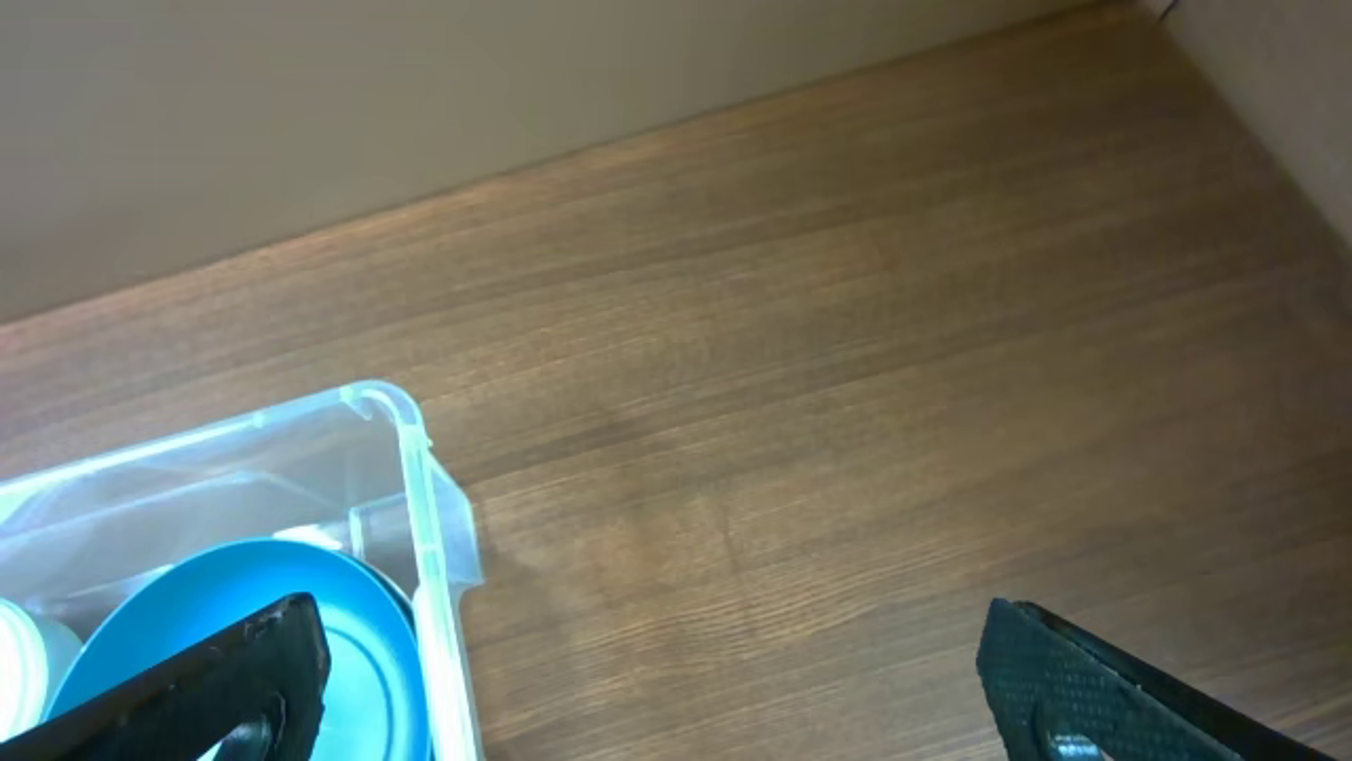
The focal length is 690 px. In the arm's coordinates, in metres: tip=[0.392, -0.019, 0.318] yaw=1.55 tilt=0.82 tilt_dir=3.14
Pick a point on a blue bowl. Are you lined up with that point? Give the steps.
Blue bowl: at (241, 573)
Going straight down, the gripper lands at: (681, 657)
Gap right in the image ≈ -0.239 m
Gap up in the image ≈ 0.037 m
Image right, in the arm's axes = (cos(yaw), sin(yaw)) = (cos(1.55), sin(1.55)) = (0.021, 1.000)
Image up, in the arm's axes = (-sin(yaw), cos(yaw)) = (-1.000, 0.021)
Move = gap right * image right + gap up * image up = -0.239 * (0.021, 1.000) + 0.037 * (-1.000, 0.021) = (-0.042, -0.238) m
New position = tip + move = (0.392, -0.019) + (-0.042, -0.238) = (0.350, -0.257) m
Length of the move = sqrt((-0.042)^2 + (-0.238)^2) = 0.242 m
Lined up (within 0.02 m)? 0.242 >= 0.02, so no
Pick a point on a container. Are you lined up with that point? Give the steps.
Container: at (311, 472)
Going straight down, the gripper lands at: (681, 657)
Gap right in the image ≈ -0.201 m
Gap up in the image ≈ 0.089 m
Image right, in the arm's axes = (cos(yaw), sin(yaw)) = (cos(1.55), sin(1.55)) = (0.021, 1.000)
Image up, in the arm's axes = (-sin(yaw), cos(yaw)) = (-1.000, 0.021)
Move = gap right * image right + gap up * image up = -0.201 * (0.021, 1.000) + 0.089 * (-1.000, 0.021) = (-0.093, -0.199) m
New position = tip + move = (0.392, -0.019) + (-0.093, -0.199) = (0.299, -0.218) m
Length of the move = sqrt((-0.093)^2 + (-0.199)^2) = 0.220 m
Lined up (within 0.02 m)? 0.220 >= 0.02, so no
